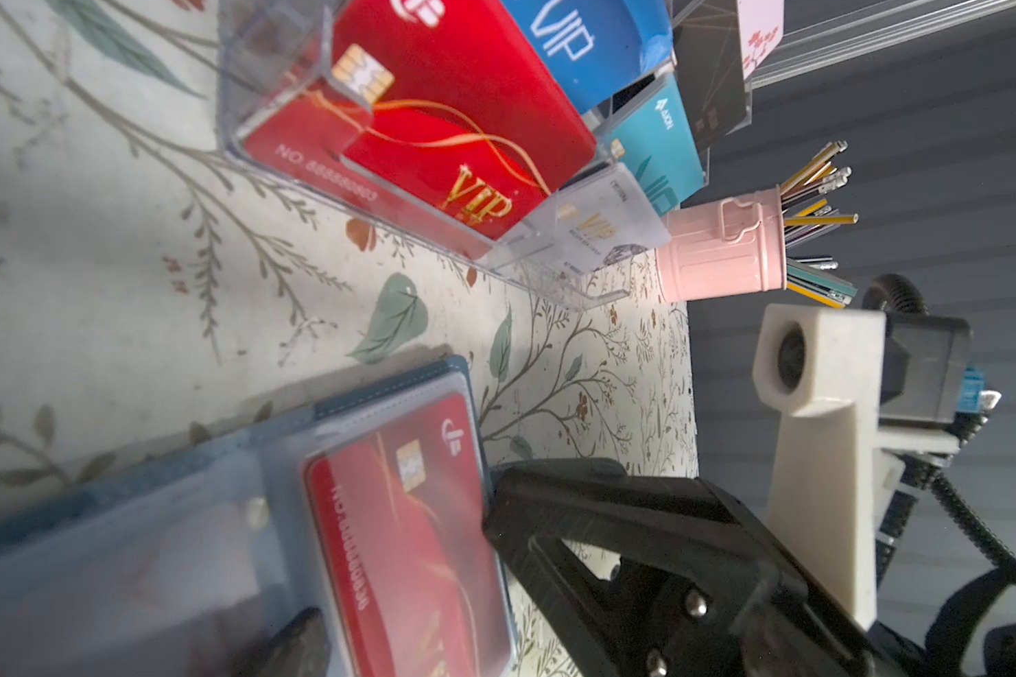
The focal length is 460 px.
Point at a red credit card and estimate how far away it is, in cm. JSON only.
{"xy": [425, 15], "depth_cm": 8.9}
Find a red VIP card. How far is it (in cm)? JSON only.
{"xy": [398, 486], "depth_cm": 11.8}
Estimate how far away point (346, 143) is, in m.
0.099
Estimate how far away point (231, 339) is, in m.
0.094
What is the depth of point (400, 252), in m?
0.140
